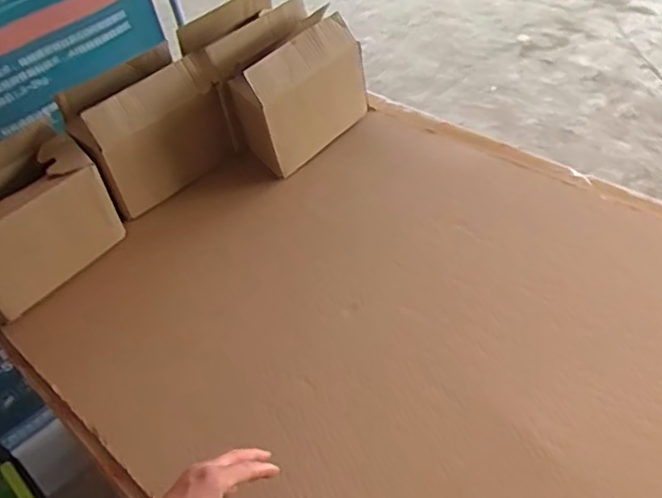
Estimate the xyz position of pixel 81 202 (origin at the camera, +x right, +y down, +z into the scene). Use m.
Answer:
(-0.333, -0.062, 0.837)

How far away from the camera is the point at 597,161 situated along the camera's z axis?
205.8 centimetres

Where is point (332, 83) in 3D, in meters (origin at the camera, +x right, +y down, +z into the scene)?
(0.002, -0.245, 0.930)

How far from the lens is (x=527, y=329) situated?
0.702 meters

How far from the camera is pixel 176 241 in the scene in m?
0.961

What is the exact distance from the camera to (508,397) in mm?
652

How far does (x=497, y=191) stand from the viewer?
2.850ft

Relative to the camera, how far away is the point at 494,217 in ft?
2.740

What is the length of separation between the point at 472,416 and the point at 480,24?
7.446ft

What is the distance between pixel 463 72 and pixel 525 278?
6.270 feet

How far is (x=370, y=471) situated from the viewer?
0.646 m

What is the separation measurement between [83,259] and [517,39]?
6.966 feet

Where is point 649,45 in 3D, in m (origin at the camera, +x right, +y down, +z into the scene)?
(1.233, -0.786, 2.423)

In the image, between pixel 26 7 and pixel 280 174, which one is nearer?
pixel 280 174

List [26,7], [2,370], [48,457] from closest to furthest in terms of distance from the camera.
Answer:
[26,7] → [2,370] → [48,457]

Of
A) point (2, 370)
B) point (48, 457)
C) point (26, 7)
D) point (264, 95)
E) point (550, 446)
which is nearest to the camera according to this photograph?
point (550, 446)

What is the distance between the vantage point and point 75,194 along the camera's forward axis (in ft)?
2.725

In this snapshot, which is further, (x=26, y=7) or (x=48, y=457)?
(x=48, y=457)

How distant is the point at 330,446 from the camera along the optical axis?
0.663 m

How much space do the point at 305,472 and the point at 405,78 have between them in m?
2.120

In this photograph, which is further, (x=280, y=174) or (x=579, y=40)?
(x=579, y=40)

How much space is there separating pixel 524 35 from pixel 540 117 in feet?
1.475

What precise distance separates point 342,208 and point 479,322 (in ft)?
0.952
